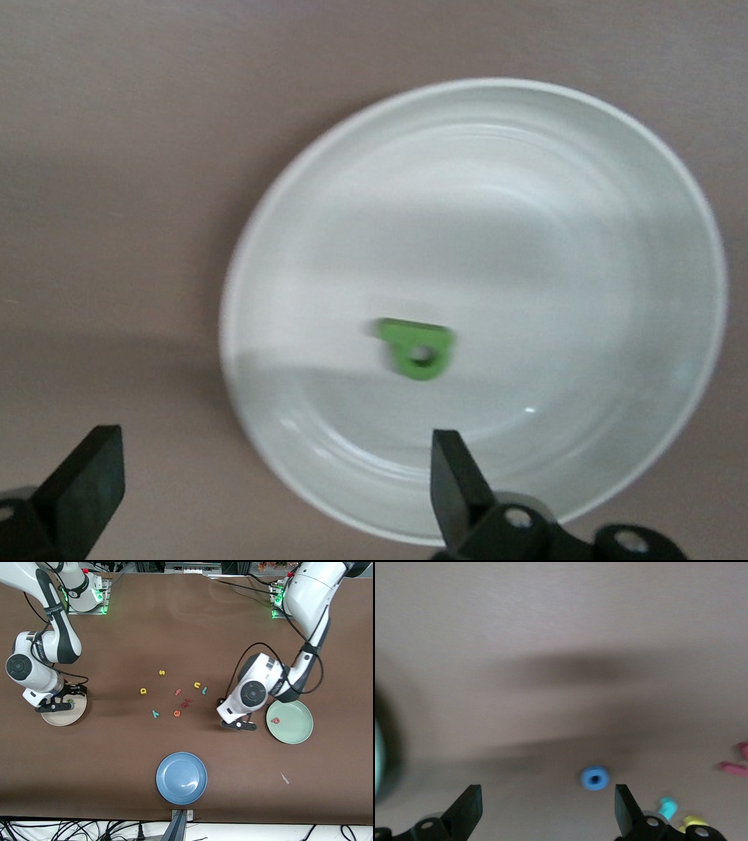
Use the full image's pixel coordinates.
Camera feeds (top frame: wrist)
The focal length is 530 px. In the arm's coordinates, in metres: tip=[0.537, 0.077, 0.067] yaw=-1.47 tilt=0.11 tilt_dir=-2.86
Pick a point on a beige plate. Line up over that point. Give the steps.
Beige plate: pixel (639, 193)
Spot straight below the gripper: (286, 361)
Offset right in the image ≈ 0.140 m
Offset up in the image ≈ 0.070 m
Image right, in the arm's axes = (cos(yaw), sin(yaw)) = (cos(-1.47), sin(-1.47)) = (0.101, -0.995)
Image up, in the arm's axes = (-sin(yaw), cos(yaw)) = (0.995, 0.101)
Move = offset right × image right + offset up × image up = 0.140 × (0.101, -0.995) + 0.070 × (0.995, 0.101) = (0.084, -0.132) m
New position = tip + move = (0.537, 0.077) + (0.084, -0.132) = (0.621, -0.055) m
Length of the move = √(0.084² + (-0.132)²) = 0.156 m
Lined up before moving (within 0.02 m)? 0.156 ≥ 0.02, so no
